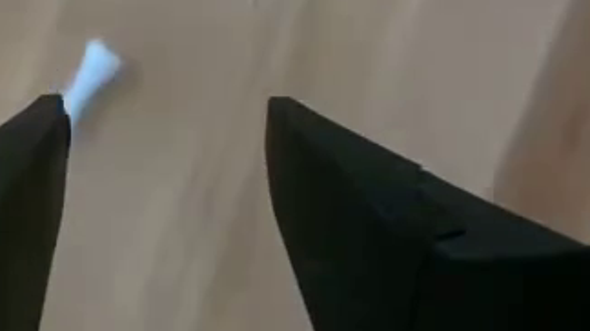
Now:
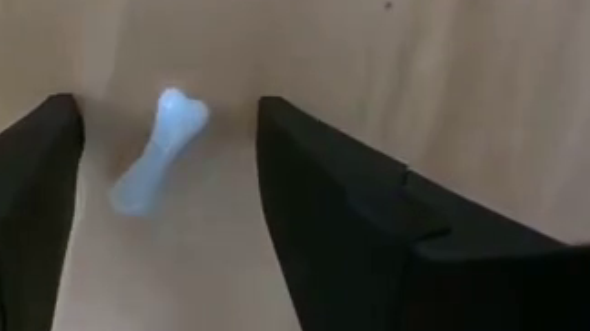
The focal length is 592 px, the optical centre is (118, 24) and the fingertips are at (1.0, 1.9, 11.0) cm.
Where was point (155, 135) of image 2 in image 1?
[81, 76]
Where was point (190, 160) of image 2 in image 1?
[106, 100]
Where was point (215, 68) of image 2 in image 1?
[127, 28]
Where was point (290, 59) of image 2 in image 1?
[181, 30]
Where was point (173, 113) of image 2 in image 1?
[96, 61]
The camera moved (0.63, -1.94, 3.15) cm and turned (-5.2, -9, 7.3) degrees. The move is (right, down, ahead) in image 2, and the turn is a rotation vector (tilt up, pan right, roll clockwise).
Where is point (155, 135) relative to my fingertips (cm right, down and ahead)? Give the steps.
Same point in image 1: (81, 76)
Lens distortion: small
With the camera's turn undone = (81, 76) rotated by (5.2, 9, -7.3) degrees = (177, 21)
Parallax in y = 21 - 135 = -114 px
Pixels from centre = 21 - 24 = -3 px
Depth = (focal length * move down - pixels from centre * move ahead) / parallax = (592 * (-1.94) - (-3) * 3.15) / (-114) = (-1148.48 - (-9.45)) / (-114) = -1139.03 / (-114) = 10.0 cm
Right of the camera = (x - centre x) * depth / focal length = (155 - 118) * 10.0 / 592 = 0.6 cm
Down from the camera = (y - centre y) * depth / focal length = (135 - 24) * 10.0 / 592 = 1.9 cm
Offset = (right, down, depth) - fingertips = (0.6, 1.9, 10.0) - (1.0, 1.9, 11.0) = (-0.4, 0.0, -1.0) cm
Would closing now pinch that exact spot? yes
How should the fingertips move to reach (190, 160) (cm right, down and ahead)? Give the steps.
Same point in image 1: (106, 100)
Lens distortion: small
With the camera's turn undone = (106, 100) rotated by (5.2, 9, -7.3) degrees = (205, 41)
Parallax in y = 41 - 160 = -119 px
Pixels from centre = 41 - 24 = 17 px
Depth = (focal length * move down - pixels from centre * move ahead) / parallax = (592 * (-1.94) - 17 * 3.15) / (-119) = (-1148.48 - 53.55) / (-119) = -1202.03 / (-119) = 10.1 cm
Right of the camera = (x - centre x) * depth / focal length = (190 - 118) * 10.1 / 592 = 1.2 cm
Down from the camera = (y - centre y) * depth / focal length = (160 - 24) * 10.1 / 592 = 2.3 cm
Offset = (right, down, depth) - fingertips = (1.2, 2.3, 10.1) - (1.0, 1.9, 11.0) = (0.2, 0.4, -0.9) cm
Would closing now pinch that exact spot? yes
